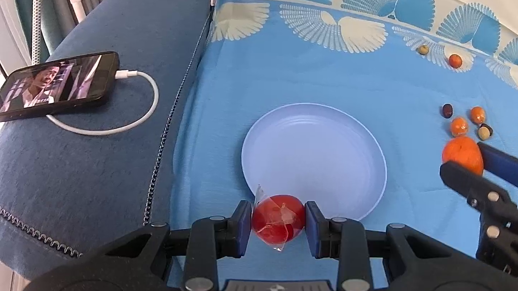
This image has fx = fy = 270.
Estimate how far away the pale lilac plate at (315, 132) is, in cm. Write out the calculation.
True size ≈ 20.4 cm
Edges: (246, 134), (386, 180)
Apparent size = √((386 - 246)² + (180 - 134)²) = 147 px
Depth = focal length × true size / apparent size = 270 × 20.4 / 147 = 37.5 cm
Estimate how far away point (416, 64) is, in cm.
55.3
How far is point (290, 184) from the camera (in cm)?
34.8
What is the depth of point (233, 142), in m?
0.38
